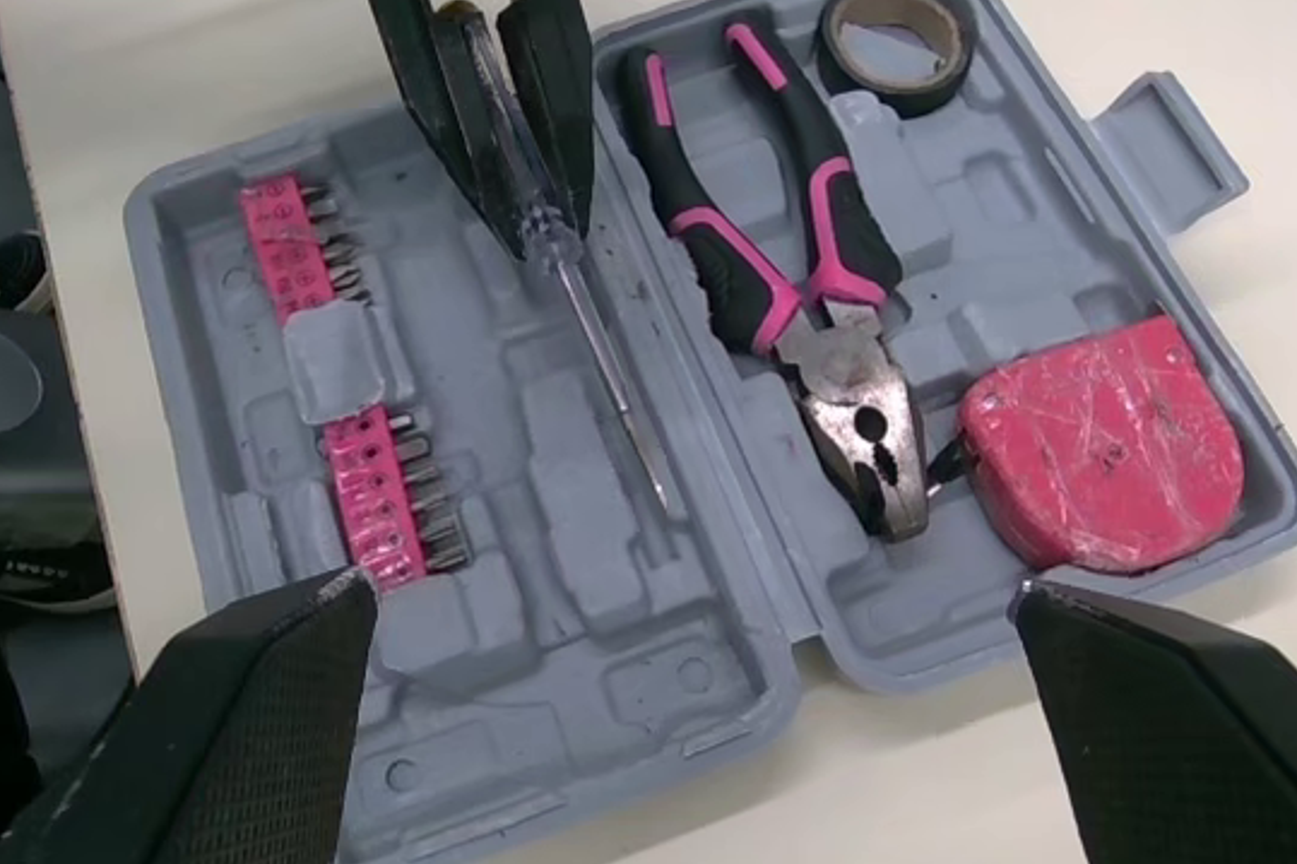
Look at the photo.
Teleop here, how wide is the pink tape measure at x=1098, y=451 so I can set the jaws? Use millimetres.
about 58 mm
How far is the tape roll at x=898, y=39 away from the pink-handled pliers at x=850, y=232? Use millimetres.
about 76 mm
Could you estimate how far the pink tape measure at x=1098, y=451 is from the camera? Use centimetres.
about 21.0 cm
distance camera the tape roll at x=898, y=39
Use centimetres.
about 26.2 cm
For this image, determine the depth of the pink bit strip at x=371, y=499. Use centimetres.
about 21.8 cm
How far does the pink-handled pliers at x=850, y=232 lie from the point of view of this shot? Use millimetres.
about 230 mm
